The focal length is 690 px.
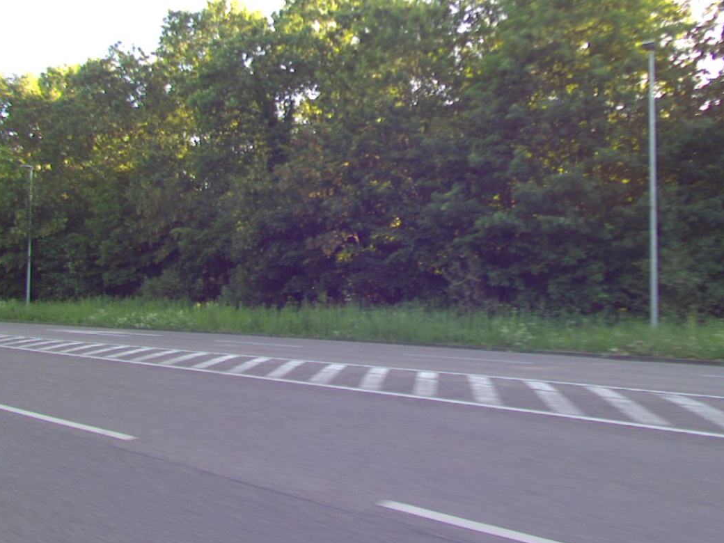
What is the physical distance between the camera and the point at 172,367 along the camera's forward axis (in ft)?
39.4

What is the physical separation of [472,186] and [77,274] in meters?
26.0

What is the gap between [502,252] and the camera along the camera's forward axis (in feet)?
86.8

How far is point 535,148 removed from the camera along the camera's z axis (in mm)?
23101

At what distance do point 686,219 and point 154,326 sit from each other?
18.9 m

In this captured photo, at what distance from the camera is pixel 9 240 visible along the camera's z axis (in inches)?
1580

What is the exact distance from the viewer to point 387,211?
26544 millimetres

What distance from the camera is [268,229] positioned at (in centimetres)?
2962

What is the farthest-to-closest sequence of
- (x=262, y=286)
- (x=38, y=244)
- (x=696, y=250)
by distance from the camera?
1. (x=38, y=244)
2. (x=262, y=286)
3. (x=696, y=250)

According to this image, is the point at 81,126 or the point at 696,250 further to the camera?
the point at 81,126

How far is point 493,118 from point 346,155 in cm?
625

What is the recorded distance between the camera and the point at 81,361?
13187 millimetres

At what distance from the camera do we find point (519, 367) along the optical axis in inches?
521

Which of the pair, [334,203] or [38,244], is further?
[38,244]

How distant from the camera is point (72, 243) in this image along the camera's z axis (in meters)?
41.9

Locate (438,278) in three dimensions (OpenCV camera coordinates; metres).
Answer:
(3.02, 0.27, 27.22)

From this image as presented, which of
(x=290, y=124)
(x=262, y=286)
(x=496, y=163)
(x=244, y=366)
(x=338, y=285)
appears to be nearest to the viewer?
(x=244, y=366)

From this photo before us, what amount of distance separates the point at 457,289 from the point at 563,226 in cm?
538

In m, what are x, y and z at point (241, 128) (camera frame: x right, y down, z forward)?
(-6.41, -7.37, 36.68)

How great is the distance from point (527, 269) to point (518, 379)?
515 inches

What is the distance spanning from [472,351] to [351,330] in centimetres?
428

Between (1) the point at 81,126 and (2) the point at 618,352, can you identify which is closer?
(2) the point at 618,352

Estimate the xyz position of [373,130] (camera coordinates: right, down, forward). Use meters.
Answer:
(0.47, -5.64, 28.49)
